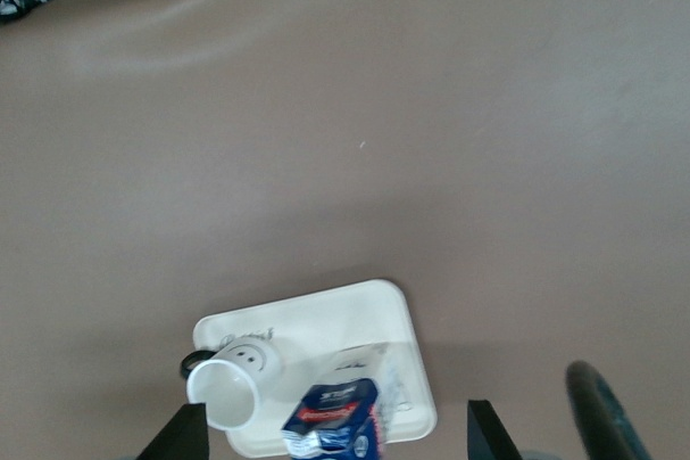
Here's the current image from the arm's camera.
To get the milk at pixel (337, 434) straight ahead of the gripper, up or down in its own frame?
down
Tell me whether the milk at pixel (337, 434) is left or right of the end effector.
left
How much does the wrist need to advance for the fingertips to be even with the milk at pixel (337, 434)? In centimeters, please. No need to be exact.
20 cm
